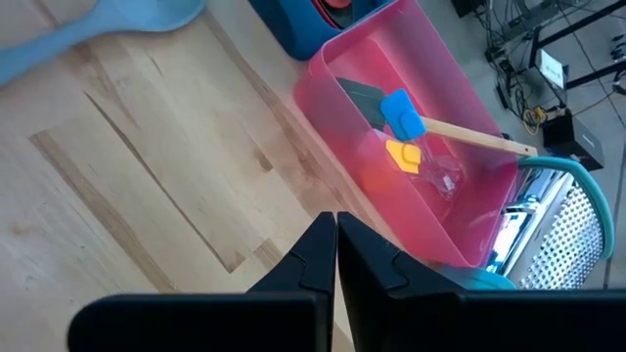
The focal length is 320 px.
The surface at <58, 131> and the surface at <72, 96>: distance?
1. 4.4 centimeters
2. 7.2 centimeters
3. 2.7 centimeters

3. 2.7 centimeters

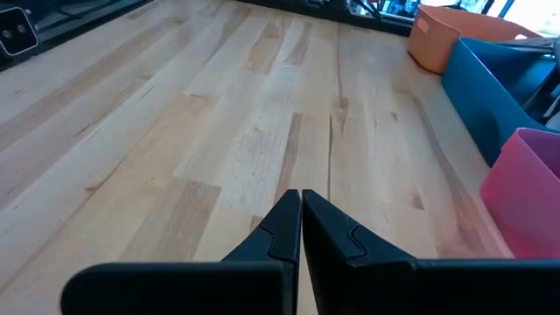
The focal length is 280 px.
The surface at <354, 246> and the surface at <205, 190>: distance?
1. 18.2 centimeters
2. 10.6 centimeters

1. 18.2 centimeters

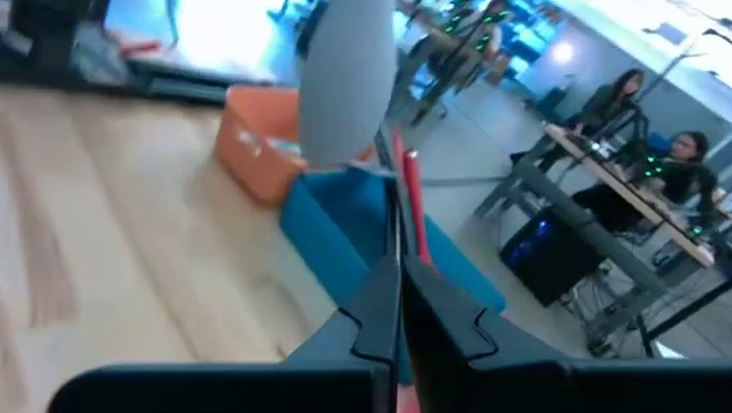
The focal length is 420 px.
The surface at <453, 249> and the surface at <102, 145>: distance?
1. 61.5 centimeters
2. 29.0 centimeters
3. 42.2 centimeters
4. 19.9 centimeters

3. 42.2 centimeters

